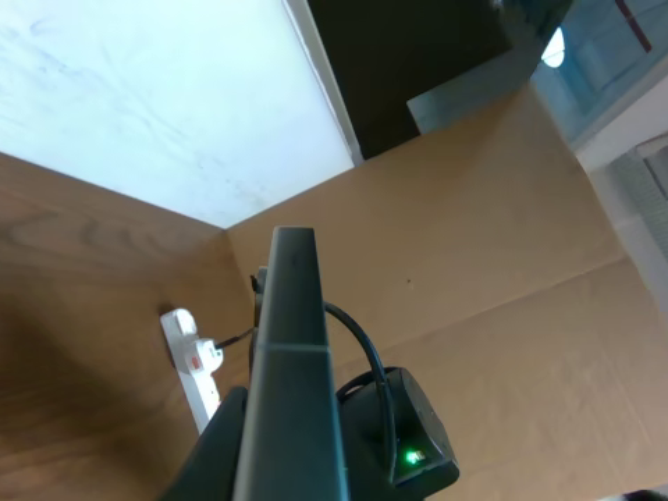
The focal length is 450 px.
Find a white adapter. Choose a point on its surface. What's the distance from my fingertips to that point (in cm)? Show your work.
Where the fingertips would meet: pixel (280, 411), depth ~ 9.5 cm
White adapter: pixel (195, 352), depth ~ 64.8 cm
Ahead = object depth - fingertip depth = 64.8 - 9.5 = 55.3 cm
Right of the fingertips ~ -12.8 cm
Down from the fingertips ~ 11.2 cm
Total distance = sqrt(ahead**2 + right**2 + down**2) = sqrt(55.3**2 + (-12.8)**2 + 11.2**2) = 57.9 cm
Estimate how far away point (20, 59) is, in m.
0.397
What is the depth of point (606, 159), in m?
2.642
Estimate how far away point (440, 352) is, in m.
0.945
